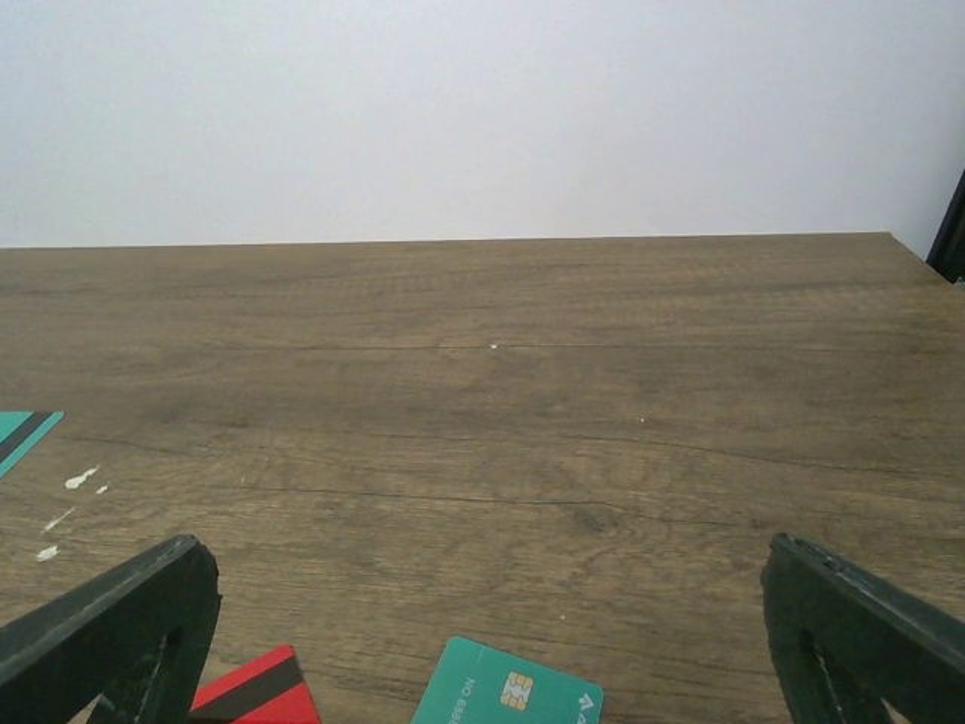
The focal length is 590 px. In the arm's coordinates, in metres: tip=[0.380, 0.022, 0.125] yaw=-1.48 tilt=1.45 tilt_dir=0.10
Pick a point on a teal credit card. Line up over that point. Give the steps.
Teal credit card: pixel (480, 685)
Spot straight below the gripper: below the image
Offset right in the image ≈ -0.008 m
Offset up in the image ≈ 0.044 m
Image right, in the arm's axes = (cos(yaw), sin(yaw)) = (cos(-1.48), sin(-1.48)) = (0.091, -0.996)
Image up, in the arm's axes = (-sin(yaw), cos(yaw)) = (0.996, 0.091)
Move = offset right × image right + offset up × image up = -0.008 × (0.091, -0.996) + 0.044 × (0.996, 0.091) = (0.043, 0.012) m
New position = tip + move = (0.380, 0.022) + (0.043, 0.012) = (0.423, 0.034) m
Distance to move = √(0.043² + 0.012²) = 0.045 m
Lined up before moving (within 0.02 m)? 0.045 ≥ 0.02, so no
